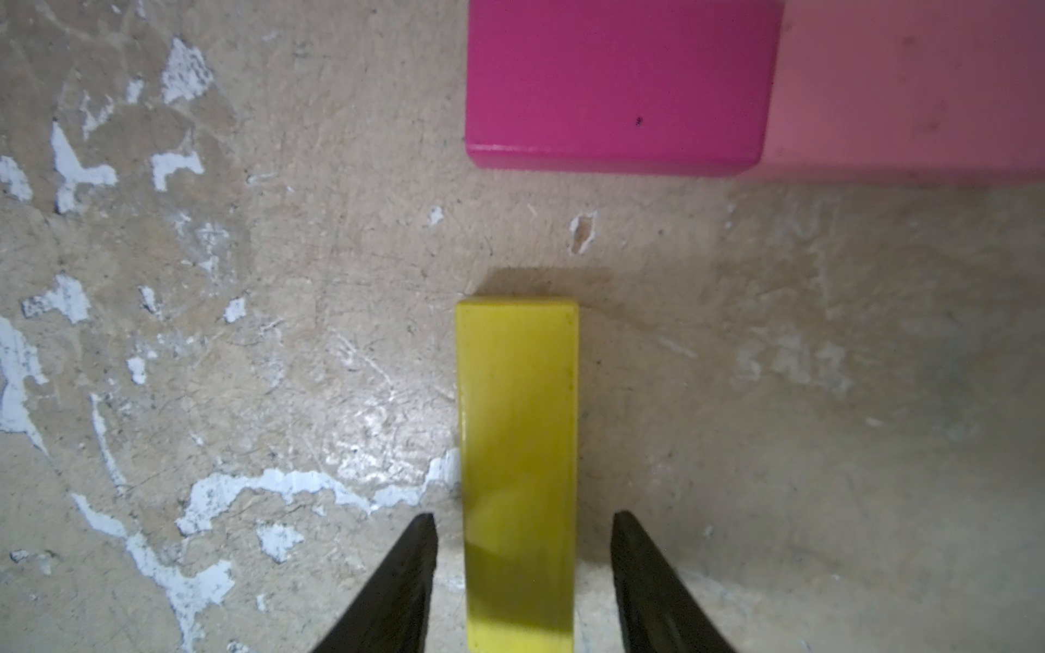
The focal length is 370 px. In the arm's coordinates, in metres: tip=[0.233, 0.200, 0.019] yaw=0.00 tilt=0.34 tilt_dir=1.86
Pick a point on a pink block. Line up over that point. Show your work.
Pink block: pixel (905, 84)
Where the gripper would land: (521, 534)
Gap right in the picture ≈ 0.072 m
Gap up in the picture ≈ 0.096 m
Picture right, in the arm's axes = (cos(yaw), sin(yaw)) = (cos(0.00), sin(0.00)) = (1.000, 0.000)
Picture up, in the arm's axes = (-sin(yaw), cos(yaw)) = (0.000, 1.000)
Move = gap right × picture right + gap up × picture up = 0.072 × (1.000, 0.000) + 0.096 × (0.000, 1.000) = (0.072, 0.096) m
Target = tip + move = (0.233, 0.200) + (0.072, 0.096) = (0.305, 0.296) m
Distance to move = √(0.072² + 0.096²) = 0.120 m
Lined up to begin with (within 0.02 m)? 0.120 ≥ 0.02, so no
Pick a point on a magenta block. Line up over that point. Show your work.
Magenta block: pixel (616, 84)
Where the gripper would land: (521, 534)
Gap right in the picture ≈ 0.018 m
Gap up in the picture ≈ 0.098 m
Picture right, in the arm's axes = (cos(yaw), sin(yaw)) = (cos(0.00), sin(0.00)) = (1.000, 0.000)
Picture up, in the arm's axes = (-sin(yaw), cos(yaw)) = (0.000, 1.000)
Move = gap right × picture right + gap up × picture up = 0.018 × (1.000, 0.000) + 0.098 × (0.000, 1.000) = (0.018, 0.098) m
Target = tip + move = (0.233, 0.200) + (0.018, 0.098) = (0.251, 0.298) m
Distance to move = √(0.018² + 0.098²) = 0.100 m
Lined up to begin with (within 0.02 m)? 0.100 ≥ 0.02, so no
